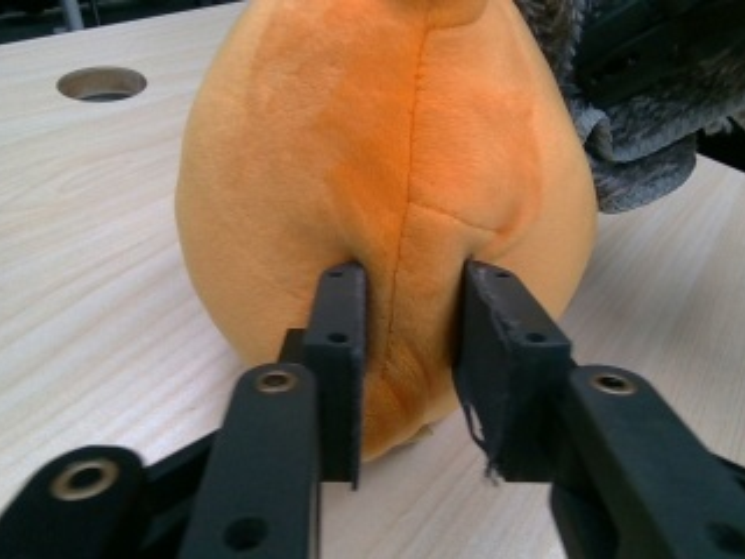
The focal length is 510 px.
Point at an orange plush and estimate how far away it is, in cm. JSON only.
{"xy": [382, 152], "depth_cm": 9.4}
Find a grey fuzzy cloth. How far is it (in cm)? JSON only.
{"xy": [741, 89], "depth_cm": 13.5}
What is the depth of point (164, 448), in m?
0.148
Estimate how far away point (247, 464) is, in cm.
5.6
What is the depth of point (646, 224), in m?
0.273
